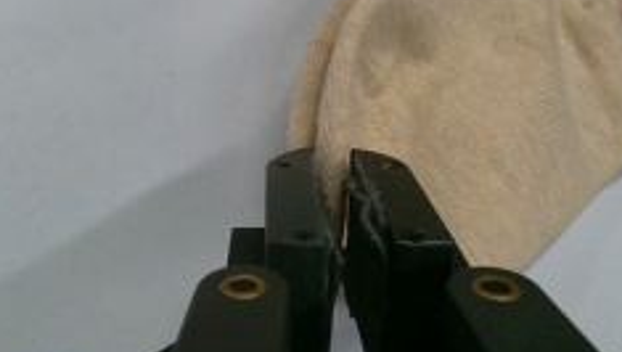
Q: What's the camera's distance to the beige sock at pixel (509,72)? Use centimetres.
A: Roughly 14.7 cm.
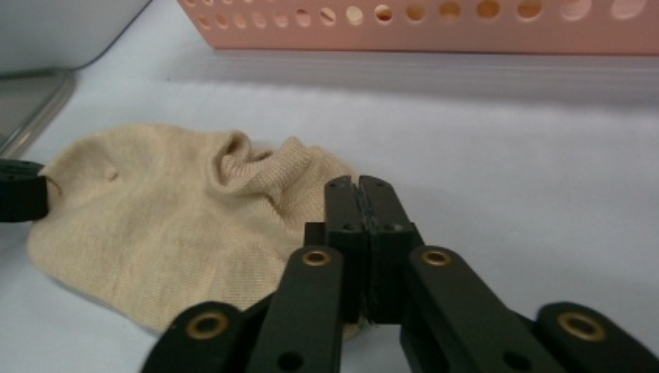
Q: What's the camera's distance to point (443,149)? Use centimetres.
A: Roughly 13.3 cm.
